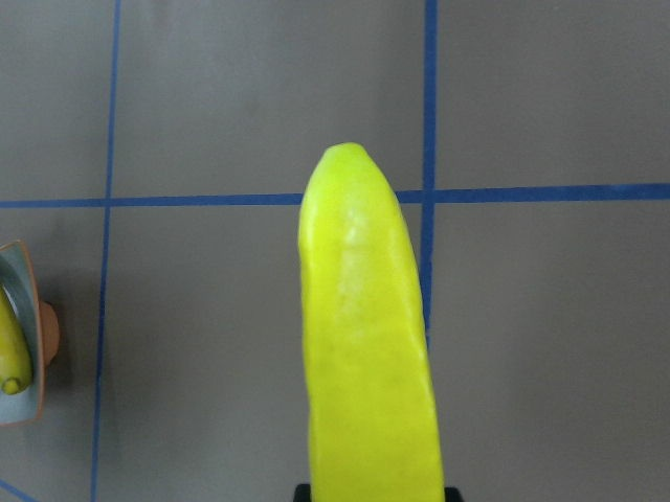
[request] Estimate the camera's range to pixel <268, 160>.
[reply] roughly 46 centimeters
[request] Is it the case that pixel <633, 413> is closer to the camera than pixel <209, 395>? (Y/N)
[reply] Y
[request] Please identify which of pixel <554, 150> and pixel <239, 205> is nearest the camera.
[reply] pixel <554, 150>
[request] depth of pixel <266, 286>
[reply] roughly 45 centimeters
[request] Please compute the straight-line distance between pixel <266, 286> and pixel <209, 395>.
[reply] roughly 13 centimeters
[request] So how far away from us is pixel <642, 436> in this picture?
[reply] roughly 29 centimeters
